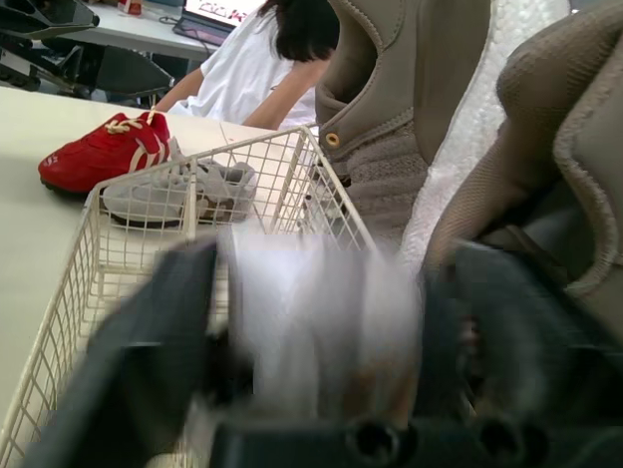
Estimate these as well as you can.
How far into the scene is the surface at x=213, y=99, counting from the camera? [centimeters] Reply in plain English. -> The distance between the lens and the surface at x=213, y=99 is 91.4 cm.
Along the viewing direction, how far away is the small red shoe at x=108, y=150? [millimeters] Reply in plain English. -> Seen from the camera, the small red shoe at x=108, y=150 lies at a depth of 431 mm.
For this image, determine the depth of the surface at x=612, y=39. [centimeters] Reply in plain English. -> Looking through the camera, the surface at x=612, y=39 is about 7.1 cm away.
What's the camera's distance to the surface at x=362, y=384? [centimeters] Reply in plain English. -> The depth of the surface at x=362, y=384 is 7.6 cm.
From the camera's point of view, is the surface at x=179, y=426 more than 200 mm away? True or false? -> false
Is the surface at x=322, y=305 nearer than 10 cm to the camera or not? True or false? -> true
